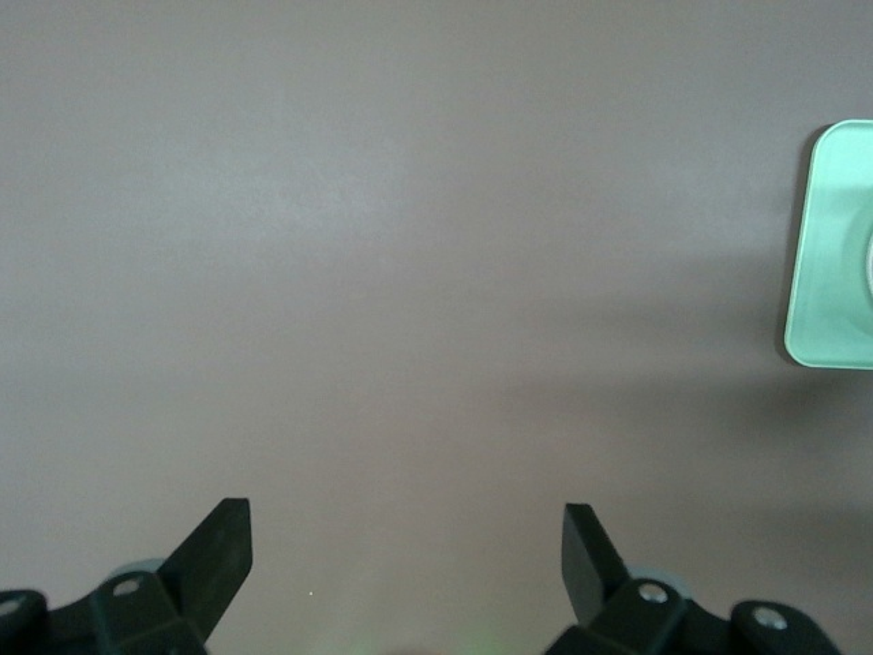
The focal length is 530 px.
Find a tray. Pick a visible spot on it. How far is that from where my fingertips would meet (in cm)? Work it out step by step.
Where the fingertips would meet: pixel (407, 533), depth: about 16.4 cm
Tray: pixel (827, 273), depth: about 58.5 cm
Forward = object depth - fingertip depth = 58.5 - 16.4 = 42.1 cm
Right of the fingertips: about 44.2 cm
Down from the fingertips: about -12.9 cm
Distance = sqrt(forward^2 + right^2 + down^2) = sqrt(42.1^2 + 44.2^2 + (-12.9)^2) = 62.4 cm
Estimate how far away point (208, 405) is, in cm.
63.1
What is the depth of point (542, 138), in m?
0.574
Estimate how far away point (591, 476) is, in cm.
62.9
